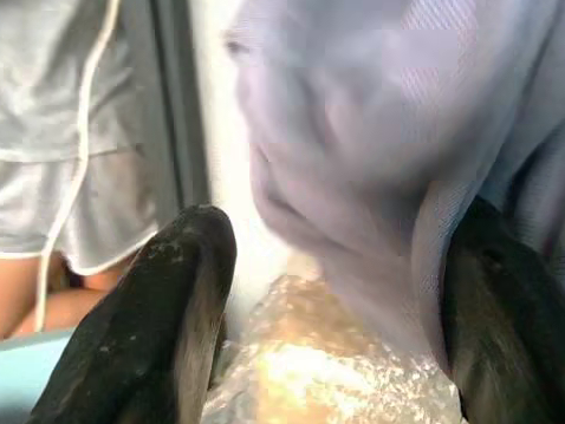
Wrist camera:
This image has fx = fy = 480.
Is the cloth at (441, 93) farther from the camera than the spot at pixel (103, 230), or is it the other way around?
spot at pixel (103, 230)
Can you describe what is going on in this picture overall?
Two dark gripper fingers reach in from the bottom of the view, with bluish-purple fabric hanging close to the right one. Between them is a shiny, crinkled, see-through wrapping with something tan or golden showing through. On the left, a person in light grey clothing is partly visible behind a pale cable.
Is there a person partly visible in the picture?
Yes, on the left side.
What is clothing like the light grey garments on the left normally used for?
It is worn to cover the body.
